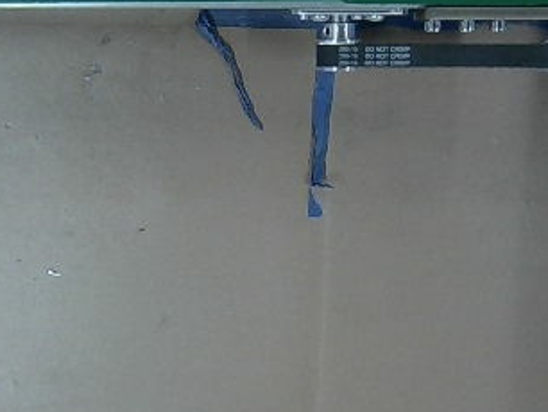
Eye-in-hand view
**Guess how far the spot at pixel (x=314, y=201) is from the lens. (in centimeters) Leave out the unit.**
44.5

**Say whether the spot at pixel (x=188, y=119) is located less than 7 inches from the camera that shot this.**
no

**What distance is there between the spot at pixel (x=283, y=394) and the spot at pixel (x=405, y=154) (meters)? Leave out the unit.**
0.149

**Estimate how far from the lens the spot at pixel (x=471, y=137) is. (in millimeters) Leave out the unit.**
442

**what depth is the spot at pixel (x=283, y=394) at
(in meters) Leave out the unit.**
0.464

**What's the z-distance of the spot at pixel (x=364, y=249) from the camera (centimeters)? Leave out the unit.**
45.1

